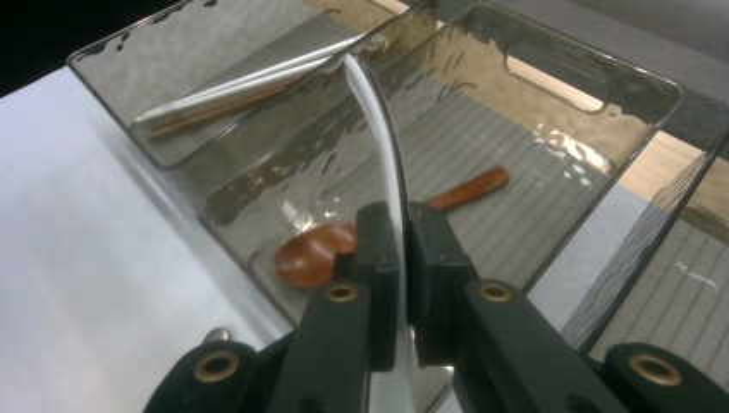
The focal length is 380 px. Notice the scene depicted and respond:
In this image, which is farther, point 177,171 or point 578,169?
point 578,169

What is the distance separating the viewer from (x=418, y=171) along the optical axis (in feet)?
0.97

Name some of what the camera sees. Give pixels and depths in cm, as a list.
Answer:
- white spoon (384,129): 9.1 cm

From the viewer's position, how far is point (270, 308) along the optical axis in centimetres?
24.7

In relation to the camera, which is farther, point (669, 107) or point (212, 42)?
point (212, 42)

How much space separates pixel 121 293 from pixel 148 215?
62 mm

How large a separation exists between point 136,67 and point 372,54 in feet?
0.66

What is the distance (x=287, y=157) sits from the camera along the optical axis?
0.23 metres

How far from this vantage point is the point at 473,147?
0.31 m

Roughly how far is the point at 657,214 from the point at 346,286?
0.23 m

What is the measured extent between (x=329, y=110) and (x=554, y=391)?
21.1 cm

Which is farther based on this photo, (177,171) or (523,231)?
(523,231)

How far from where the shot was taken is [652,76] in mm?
235

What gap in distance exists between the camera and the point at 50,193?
30.7 cm

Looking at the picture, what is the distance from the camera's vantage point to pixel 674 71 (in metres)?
0.34

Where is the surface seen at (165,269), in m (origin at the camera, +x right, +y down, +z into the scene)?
(-0.142, 0.045, 0.267)

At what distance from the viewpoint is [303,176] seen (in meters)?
0.26

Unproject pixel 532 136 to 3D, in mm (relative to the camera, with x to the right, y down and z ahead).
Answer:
(140, -58, 309)
